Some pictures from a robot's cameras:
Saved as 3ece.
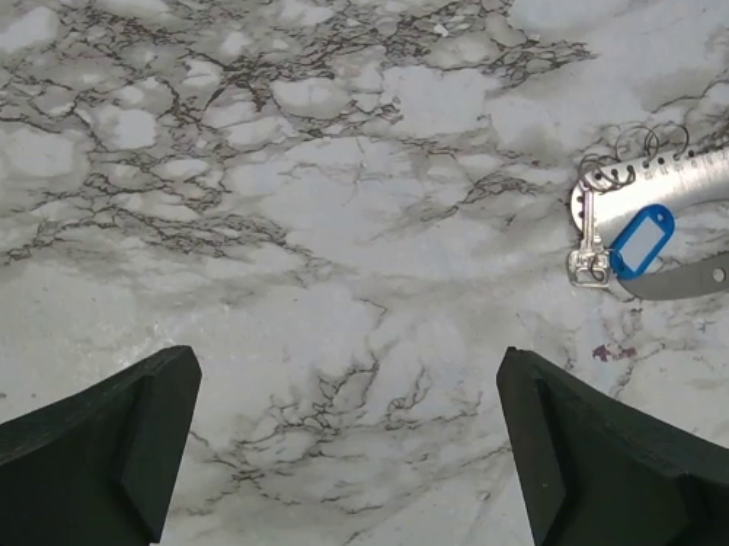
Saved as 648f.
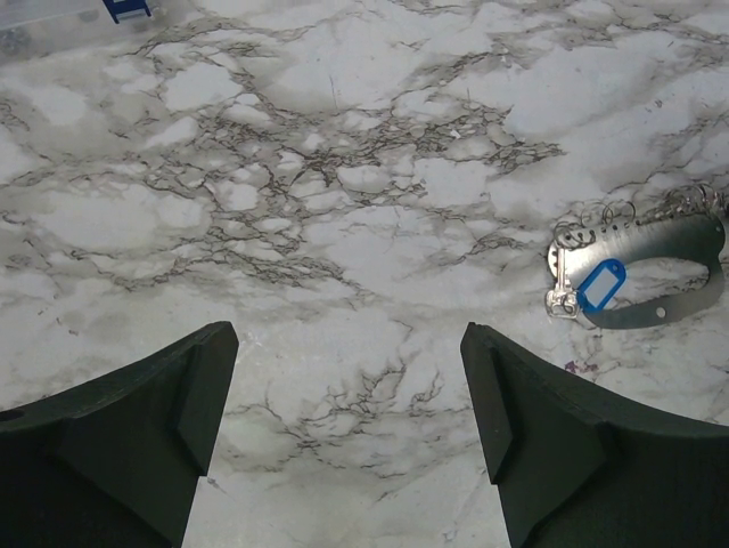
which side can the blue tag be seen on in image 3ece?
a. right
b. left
a
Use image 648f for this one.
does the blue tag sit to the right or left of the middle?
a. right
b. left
a
